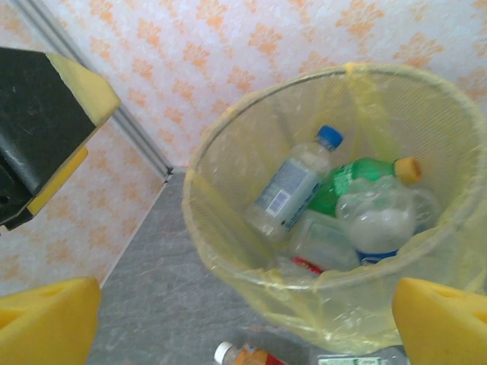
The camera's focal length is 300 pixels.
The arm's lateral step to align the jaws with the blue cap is 0.103 meters to the right.
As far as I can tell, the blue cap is 0.380 meters from the camera.
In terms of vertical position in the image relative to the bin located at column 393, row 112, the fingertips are further down.
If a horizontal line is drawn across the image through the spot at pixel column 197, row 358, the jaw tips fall above it.
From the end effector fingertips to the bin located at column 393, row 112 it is 0.302 meters.
